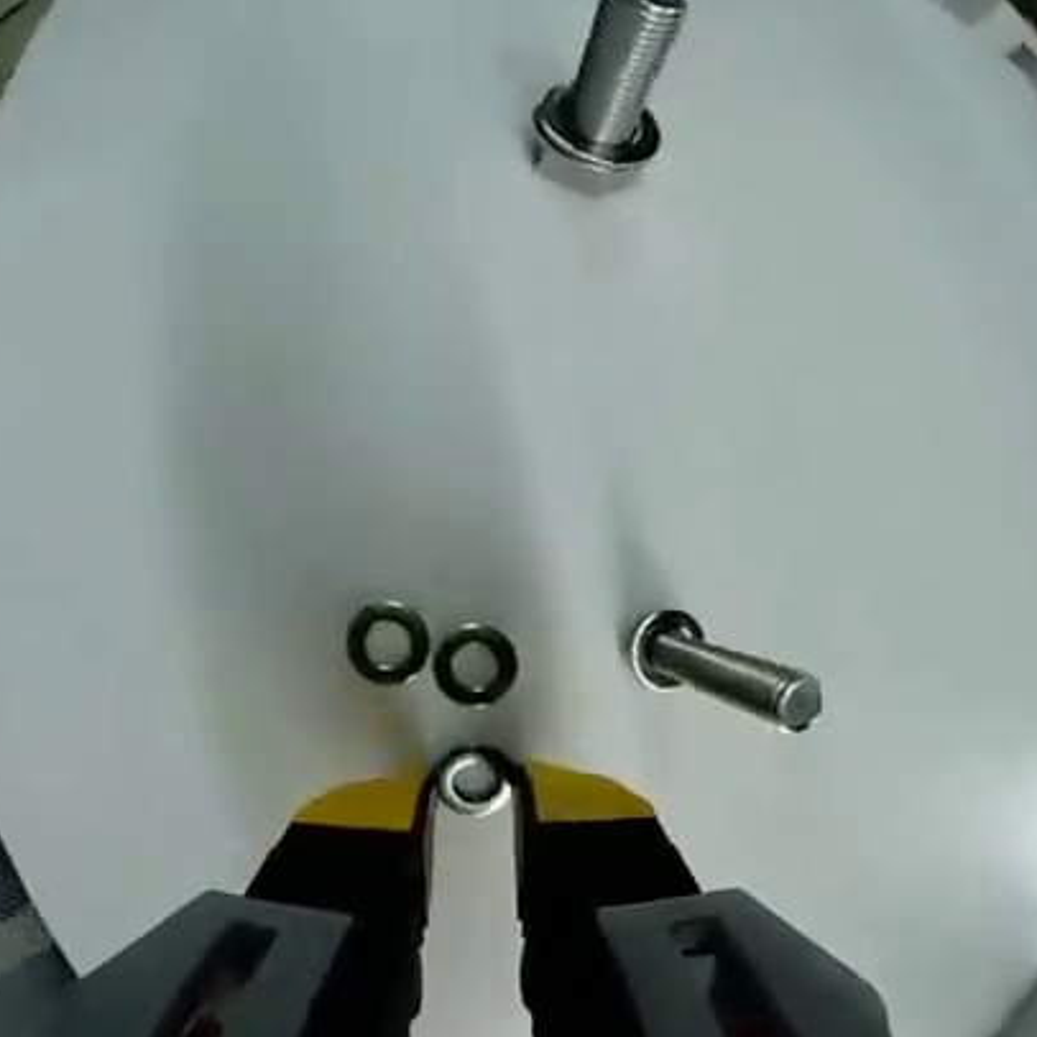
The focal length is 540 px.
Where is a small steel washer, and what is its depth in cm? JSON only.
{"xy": [384, 611], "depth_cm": 12.2}
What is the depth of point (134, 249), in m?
0.126
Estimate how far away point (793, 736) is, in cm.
12.2
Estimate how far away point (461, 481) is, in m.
0.124
